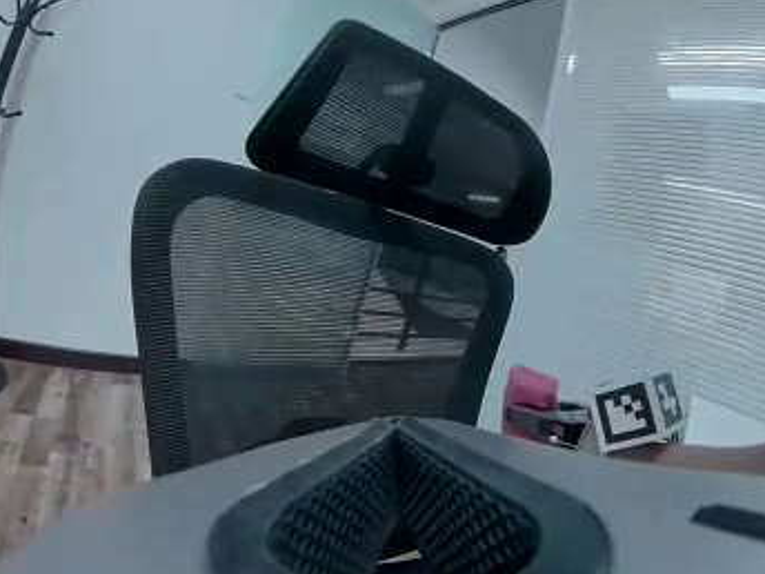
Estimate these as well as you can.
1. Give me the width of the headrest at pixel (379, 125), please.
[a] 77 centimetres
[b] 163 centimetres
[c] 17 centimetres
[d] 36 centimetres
c
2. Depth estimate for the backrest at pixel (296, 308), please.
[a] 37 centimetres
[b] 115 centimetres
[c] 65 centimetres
a
